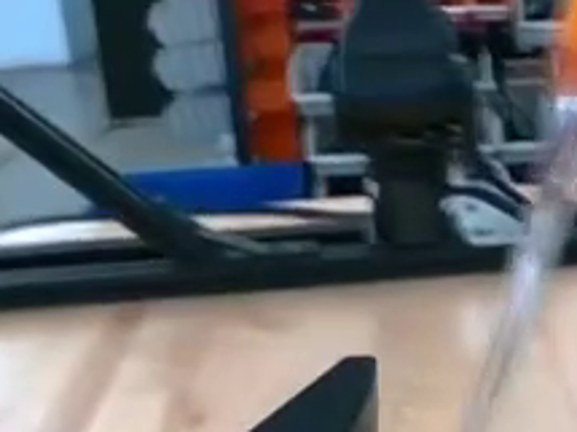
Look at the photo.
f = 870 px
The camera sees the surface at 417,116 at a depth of 0.53 m.
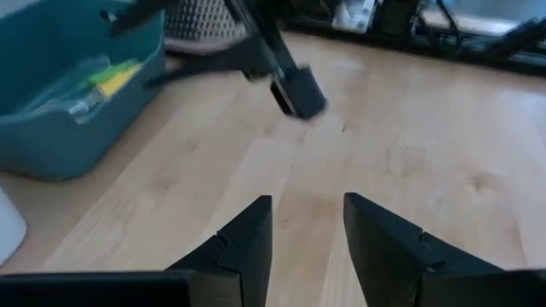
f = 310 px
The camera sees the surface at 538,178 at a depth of 0.28 m.
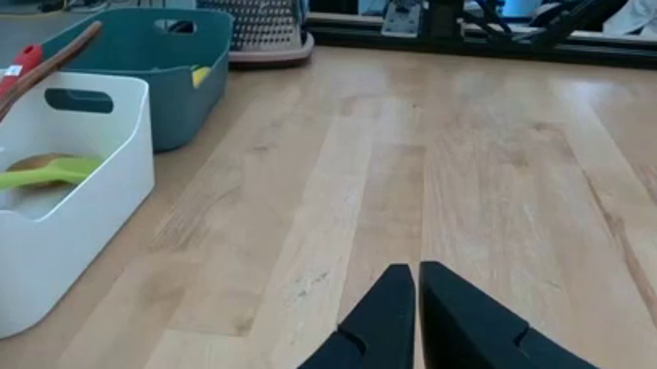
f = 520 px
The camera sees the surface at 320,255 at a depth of 0.35 m.
